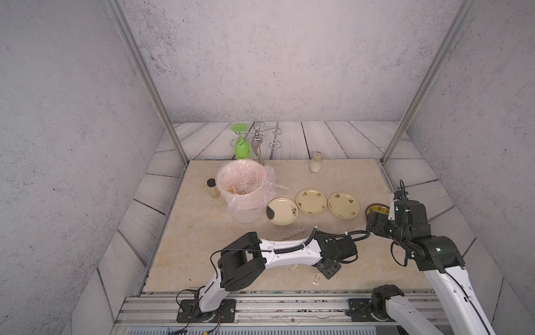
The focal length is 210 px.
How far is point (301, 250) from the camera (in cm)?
53.1
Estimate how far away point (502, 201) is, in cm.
62.7
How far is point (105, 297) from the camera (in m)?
0.68
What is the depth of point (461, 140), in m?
0.76
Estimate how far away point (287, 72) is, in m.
0.90
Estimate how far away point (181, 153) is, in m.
1.20
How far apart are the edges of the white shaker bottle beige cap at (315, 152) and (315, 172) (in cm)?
12.7
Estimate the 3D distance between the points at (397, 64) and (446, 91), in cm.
21.4
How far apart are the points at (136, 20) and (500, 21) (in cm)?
117.6
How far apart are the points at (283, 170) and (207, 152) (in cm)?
45.8
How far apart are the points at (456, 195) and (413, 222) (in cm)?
46.2
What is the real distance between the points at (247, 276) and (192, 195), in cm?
73.2
